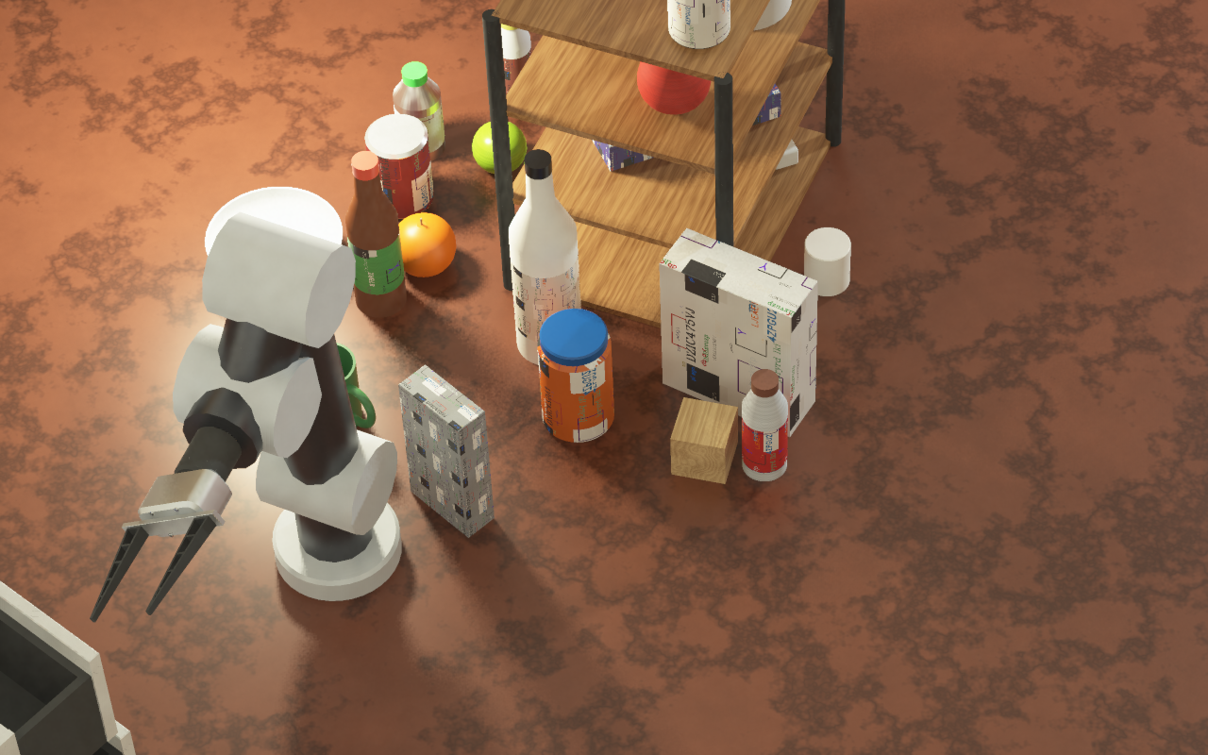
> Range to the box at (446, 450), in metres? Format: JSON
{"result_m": 3.8}
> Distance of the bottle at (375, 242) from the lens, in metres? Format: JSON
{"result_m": 4.0}
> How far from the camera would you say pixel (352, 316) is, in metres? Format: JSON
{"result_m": 4.1}
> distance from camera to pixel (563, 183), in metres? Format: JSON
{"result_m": 4.0}
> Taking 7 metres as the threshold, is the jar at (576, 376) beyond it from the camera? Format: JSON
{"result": false}
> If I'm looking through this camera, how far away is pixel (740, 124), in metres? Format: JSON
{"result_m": 3.9}
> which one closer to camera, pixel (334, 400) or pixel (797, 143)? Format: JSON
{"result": "pixel (334, 400)"}
